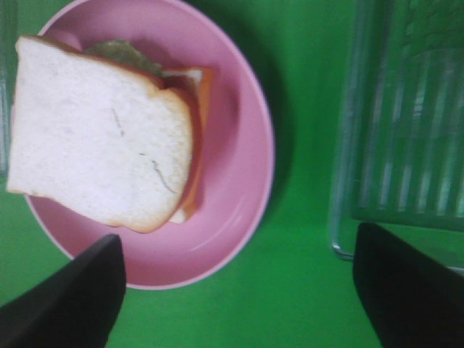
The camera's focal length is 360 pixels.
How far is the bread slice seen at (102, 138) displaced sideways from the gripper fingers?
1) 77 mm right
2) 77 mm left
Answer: 2
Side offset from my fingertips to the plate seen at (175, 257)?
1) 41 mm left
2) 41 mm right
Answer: 1
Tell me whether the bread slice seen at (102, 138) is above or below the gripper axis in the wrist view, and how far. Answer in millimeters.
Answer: 6 mm up
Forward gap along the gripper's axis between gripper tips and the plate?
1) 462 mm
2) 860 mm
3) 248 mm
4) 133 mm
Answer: 4
